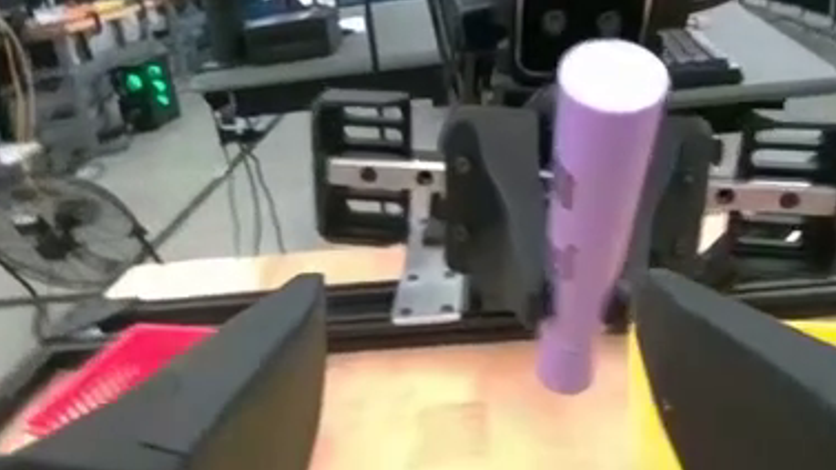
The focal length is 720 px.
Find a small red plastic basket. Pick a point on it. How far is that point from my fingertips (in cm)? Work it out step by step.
Where the fingertips would meet: at (473, 296), depth ≈ 11.0 cm
Small red plastic basket: at (147, 344), depth ≈ 50.4 cm
Forward = object depth - fingertip depth = 50.4 - 11.0 = 39.4 cm
Right of the fingertips ≈ -19.3 cm
Down from the fingertips ≈ 10.3 cm
Total distance = √(forward² + right² + down²) = √(39.4² + (-19.3)² + 10.3²) = 45.1 cm
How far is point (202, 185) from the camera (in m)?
3.479
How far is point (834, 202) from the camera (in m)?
0.234
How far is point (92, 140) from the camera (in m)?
4.221
